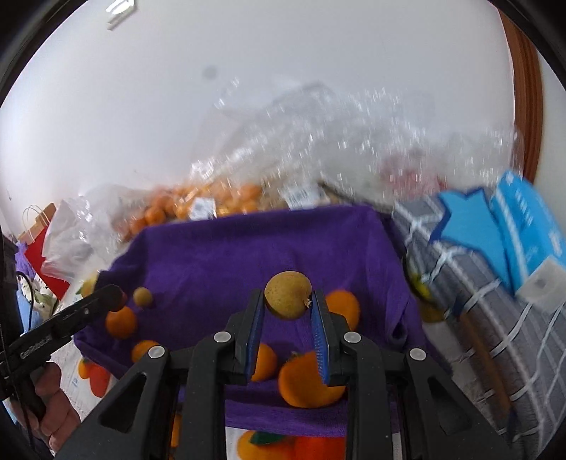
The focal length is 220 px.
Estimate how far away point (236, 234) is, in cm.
26.8
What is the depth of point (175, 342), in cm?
17.4
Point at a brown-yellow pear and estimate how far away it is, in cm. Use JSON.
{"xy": [288, 294], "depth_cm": 11.1}
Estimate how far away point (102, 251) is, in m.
0.339
